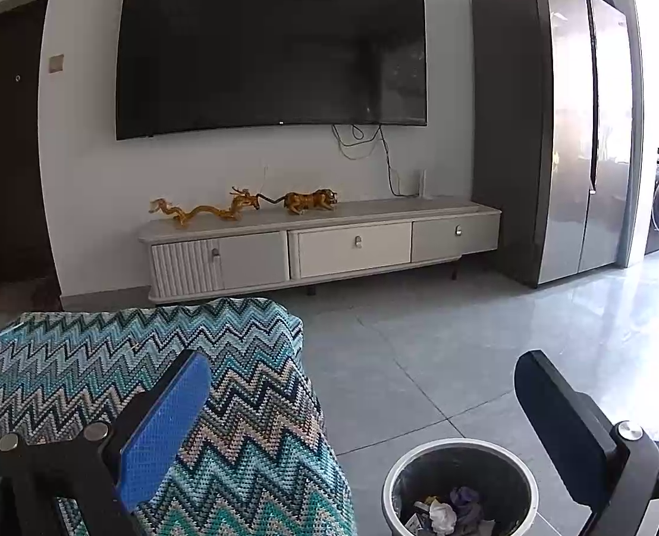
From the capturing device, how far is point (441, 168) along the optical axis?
200.6 cm

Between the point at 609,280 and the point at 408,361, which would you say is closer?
the point at 408,361

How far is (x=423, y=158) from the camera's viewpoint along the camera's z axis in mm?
1944

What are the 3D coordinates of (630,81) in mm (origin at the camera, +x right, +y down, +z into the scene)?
(1881, -1169, 1497)

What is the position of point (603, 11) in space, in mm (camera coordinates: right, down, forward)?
(1570, -1497, 1277)

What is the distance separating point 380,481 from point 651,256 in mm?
2909

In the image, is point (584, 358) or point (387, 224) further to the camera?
point (387, 224)

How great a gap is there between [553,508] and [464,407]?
444 mm

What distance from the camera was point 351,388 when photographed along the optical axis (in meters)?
1.135

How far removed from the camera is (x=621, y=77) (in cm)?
146.1

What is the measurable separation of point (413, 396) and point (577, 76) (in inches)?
68.05

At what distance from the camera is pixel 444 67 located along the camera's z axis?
1800 mm

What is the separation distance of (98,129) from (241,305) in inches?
53.73

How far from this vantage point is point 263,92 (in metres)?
1.518

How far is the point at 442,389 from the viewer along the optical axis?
3.590ft

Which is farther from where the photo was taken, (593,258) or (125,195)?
(593,258)

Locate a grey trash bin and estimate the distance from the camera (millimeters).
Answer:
(460, 507), 515 millimeters

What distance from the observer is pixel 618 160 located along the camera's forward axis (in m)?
1.647
